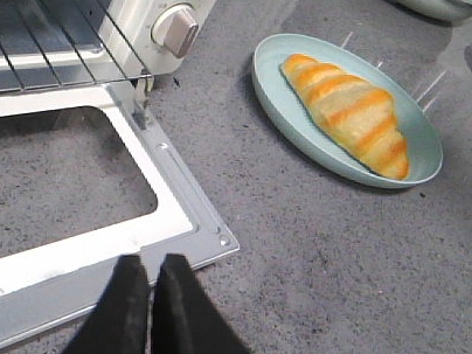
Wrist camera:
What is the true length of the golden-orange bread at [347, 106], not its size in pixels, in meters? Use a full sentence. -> Measured end to end, the golden-orange bread at [347, 106] is approximately 0.141 m.
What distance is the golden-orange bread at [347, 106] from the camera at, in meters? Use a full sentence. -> Measured from the camera, the golden-orange bread at [347, 106] is 0.512 m away.
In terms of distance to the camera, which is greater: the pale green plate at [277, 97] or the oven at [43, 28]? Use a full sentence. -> Between the pale green plate at [277, 97] and the oven at [43, 28], the one lying at greater depth is the pale green plate.
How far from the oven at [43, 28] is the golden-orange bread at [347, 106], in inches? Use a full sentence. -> distance from the golden-orange bread at [347, 106] to the oven at [43, 28] is roughly 10.7 in
